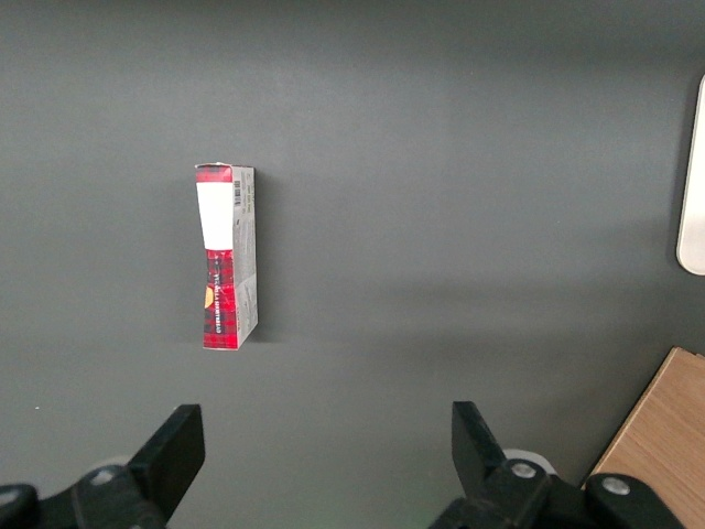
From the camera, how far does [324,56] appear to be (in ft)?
1.622

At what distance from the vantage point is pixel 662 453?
534 millimetres

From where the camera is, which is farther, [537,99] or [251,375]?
[251,375]

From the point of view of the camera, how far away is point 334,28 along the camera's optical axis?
1.603 ft

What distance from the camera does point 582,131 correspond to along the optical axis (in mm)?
512

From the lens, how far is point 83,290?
1.822ft

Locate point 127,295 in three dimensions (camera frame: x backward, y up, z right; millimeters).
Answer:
(-558, -34, -299)

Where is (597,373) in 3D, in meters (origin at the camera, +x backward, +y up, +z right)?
(-0.584, -0.141, 0.333)

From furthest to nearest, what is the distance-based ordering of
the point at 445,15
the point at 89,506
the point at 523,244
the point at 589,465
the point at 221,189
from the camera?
the point at 589,465
the point at 523,244
the point at 445,15
the point at 221,189
the point at 89,506

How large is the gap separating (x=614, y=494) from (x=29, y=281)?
0.667 meters

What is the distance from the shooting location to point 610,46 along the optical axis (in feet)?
1.614

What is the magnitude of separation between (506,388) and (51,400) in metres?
0.634

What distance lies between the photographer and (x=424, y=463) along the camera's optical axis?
2.030 feet

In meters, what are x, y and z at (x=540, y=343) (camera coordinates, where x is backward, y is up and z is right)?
(-0.574, -0.098, 0.249)

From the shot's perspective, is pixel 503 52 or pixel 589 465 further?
pixel 589 465

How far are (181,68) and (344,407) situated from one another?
0.477m

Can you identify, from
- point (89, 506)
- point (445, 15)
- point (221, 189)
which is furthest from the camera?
point (445, 15)

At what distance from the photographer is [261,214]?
0.535 meters

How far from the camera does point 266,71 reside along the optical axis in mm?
498

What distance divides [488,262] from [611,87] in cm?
25.0

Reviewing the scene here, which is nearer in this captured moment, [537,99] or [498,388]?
[537,99]

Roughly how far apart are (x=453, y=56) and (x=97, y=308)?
54.7 cm

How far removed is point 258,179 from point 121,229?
0.613 ft
